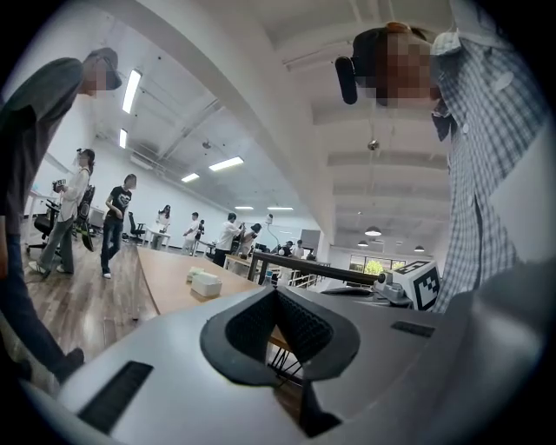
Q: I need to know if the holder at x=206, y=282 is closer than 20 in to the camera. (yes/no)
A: no
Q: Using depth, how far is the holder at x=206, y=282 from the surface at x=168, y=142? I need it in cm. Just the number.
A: 488.3
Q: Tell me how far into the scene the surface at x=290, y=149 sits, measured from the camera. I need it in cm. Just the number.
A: 158.3
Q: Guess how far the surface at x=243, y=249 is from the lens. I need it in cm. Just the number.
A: 307.3
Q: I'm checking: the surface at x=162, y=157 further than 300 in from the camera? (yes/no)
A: no
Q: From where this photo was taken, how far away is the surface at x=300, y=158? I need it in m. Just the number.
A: 1.880
